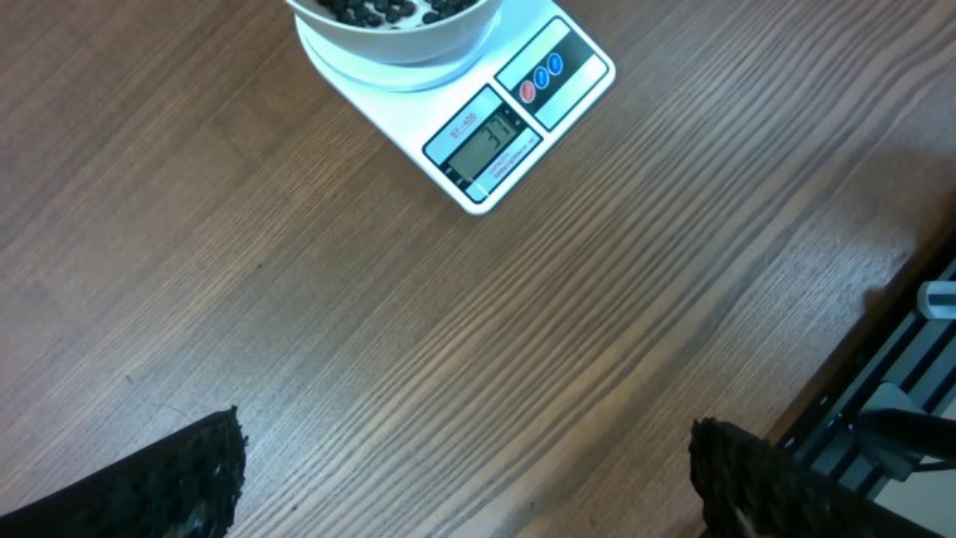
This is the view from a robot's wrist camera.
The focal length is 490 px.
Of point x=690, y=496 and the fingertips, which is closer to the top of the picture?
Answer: the fingertips
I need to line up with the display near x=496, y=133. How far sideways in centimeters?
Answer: 1.1 cm to the right
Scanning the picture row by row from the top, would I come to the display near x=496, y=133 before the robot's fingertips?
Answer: yes
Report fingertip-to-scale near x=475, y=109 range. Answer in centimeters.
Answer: ~27.2 cm
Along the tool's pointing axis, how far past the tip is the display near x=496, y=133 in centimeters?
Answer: ~26.5 cm
